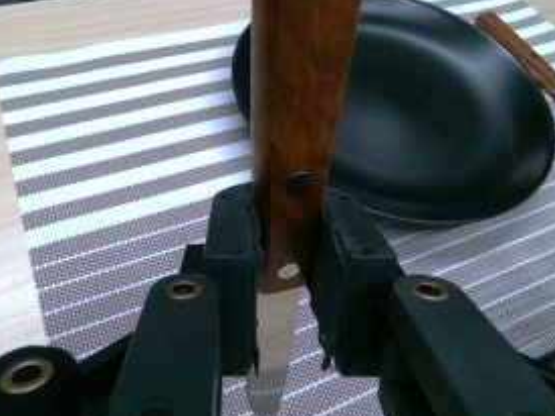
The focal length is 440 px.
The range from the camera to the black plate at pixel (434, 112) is 309 millimeters.
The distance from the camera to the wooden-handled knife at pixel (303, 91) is 74 millimeters.
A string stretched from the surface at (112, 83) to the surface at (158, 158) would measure 73 millimeters.
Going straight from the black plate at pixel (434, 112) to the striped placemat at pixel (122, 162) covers 212 millimeters.
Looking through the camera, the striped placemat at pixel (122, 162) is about 255 millimeters away.
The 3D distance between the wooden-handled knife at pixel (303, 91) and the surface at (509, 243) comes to 239 millimeters.
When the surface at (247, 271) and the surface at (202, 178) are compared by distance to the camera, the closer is the surface at (247, 271).
